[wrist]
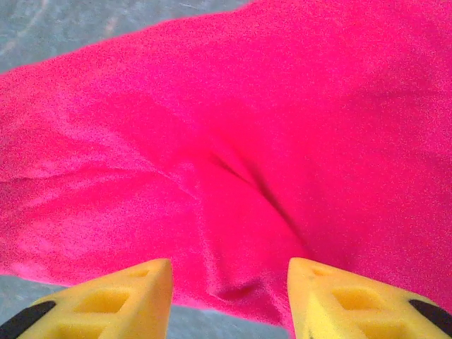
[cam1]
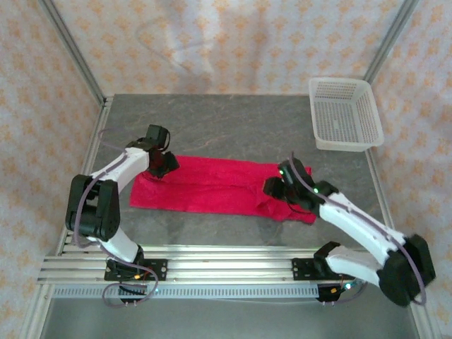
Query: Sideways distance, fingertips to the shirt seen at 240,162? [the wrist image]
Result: Right by 7mm.
